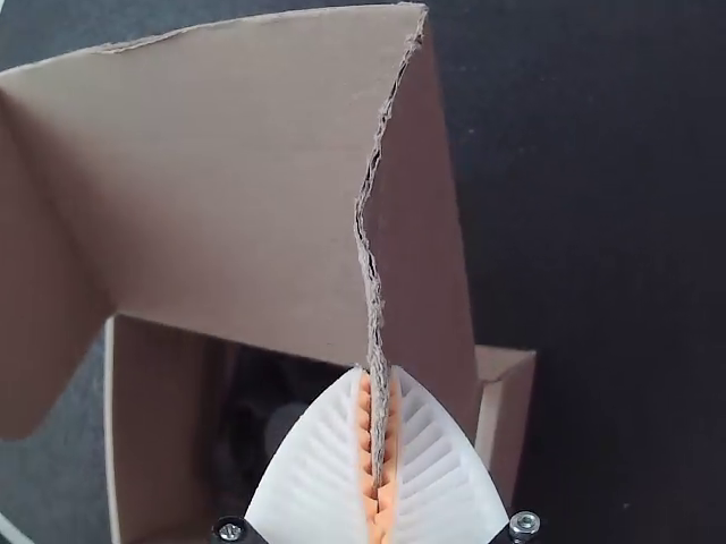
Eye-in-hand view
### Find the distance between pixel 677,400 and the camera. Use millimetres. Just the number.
249

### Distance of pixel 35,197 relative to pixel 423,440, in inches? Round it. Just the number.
7

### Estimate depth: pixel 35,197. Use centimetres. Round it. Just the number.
21

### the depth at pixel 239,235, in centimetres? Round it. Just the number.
20

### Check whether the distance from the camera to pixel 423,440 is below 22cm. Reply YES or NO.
YES

